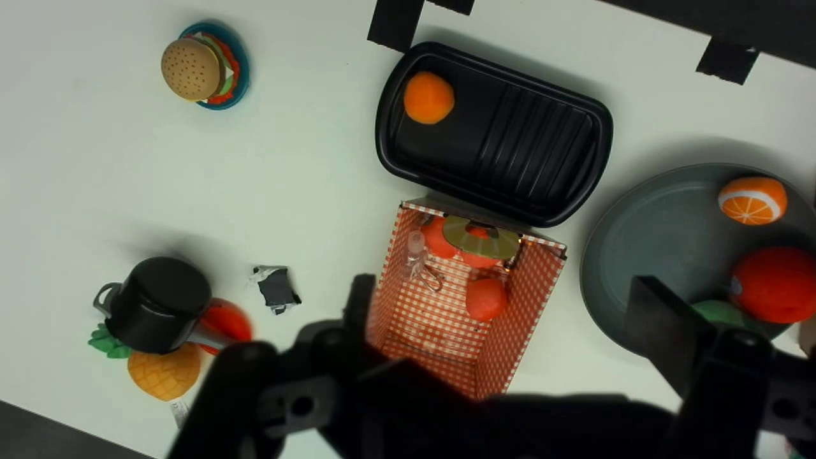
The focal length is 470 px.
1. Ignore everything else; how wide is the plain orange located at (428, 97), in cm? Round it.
6 cm.
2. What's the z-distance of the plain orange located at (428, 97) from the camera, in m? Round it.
0.50 m.
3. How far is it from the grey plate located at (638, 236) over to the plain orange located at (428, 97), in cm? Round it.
30 cm.
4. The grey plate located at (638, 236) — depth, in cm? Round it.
55 cm.
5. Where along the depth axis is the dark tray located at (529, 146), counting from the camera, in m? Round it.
0.53 m.
